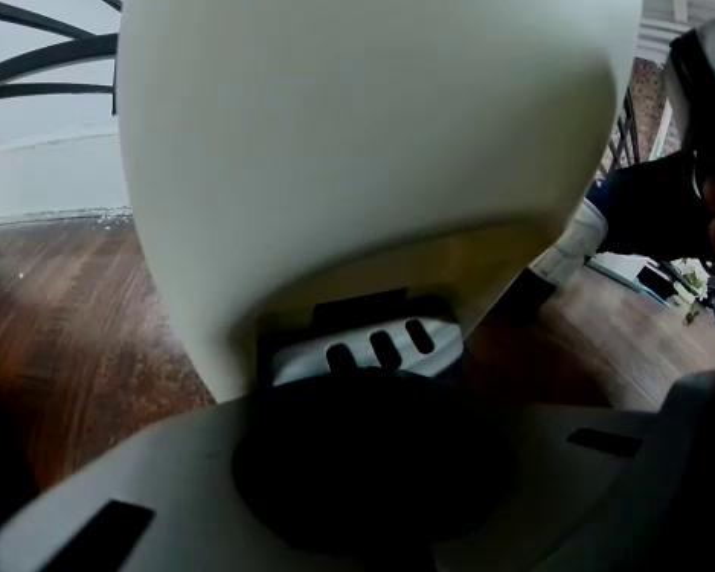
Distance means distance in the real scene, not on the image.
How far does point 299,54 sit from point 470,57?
61mm

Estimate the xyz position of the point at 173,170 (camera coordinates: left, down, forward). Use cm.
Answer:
(6.9, -4.0, 6.5)

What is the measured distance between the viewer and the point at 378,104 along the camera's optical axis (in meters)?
0.049

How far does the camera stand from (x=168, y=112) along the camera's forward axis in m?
0.059

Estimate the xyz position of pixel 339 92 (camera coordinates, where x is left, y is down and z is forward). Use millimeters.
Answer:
(5, -50, 47)

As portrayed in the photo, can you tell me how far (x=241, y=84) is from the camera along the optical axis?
0.055 meters

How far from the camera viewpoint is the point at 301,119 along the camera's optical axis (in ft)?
0.158

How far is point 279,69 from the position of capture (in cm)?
5.2

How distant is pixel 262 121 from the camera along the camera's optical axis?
0.193 ft

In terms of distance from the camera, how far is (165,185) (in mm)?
66

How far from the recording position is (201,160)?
6.5 cm
